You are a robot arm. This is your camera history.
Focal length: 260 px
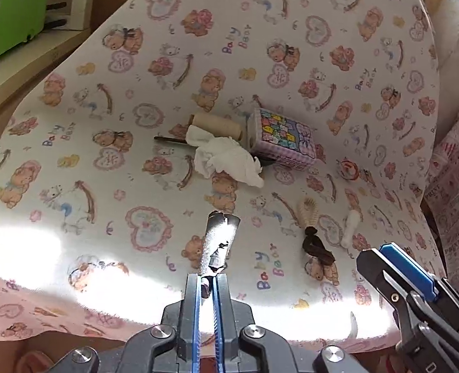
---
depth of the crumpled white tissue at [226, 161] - 22.0cm
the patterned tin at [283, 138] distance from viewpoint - 25.6cm
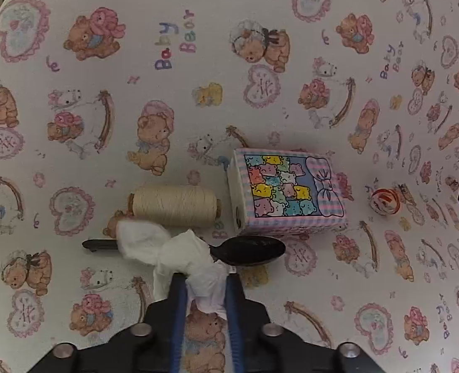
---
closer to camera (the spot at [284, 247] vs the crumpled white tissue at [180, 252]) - the crumpled white tissue at [180, 252]
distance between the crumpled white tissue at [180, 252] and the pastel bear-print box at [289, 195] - 7.3cm
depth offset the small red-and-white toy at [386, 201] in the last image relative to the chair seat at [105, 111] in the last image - 5.2cm
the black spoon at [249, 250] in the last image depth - 14.1cm
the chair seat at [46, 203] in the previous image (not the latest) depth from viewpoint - 14.7cm
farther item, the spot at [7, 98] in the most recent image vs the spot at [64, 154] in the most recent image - the spot at [64, 154] in the most recent image
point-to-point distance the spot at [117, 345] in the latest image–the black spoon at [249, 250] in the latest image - 9.1cm
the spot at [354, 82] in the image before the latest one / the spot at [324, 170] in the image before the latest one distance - 12.0cm
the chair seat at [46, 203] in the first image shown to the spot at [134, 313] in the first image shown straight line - 9.9cm
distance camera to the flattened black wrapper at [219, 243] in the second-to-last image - 13.6cm
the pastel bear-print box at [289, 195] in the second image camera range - 15.1cm
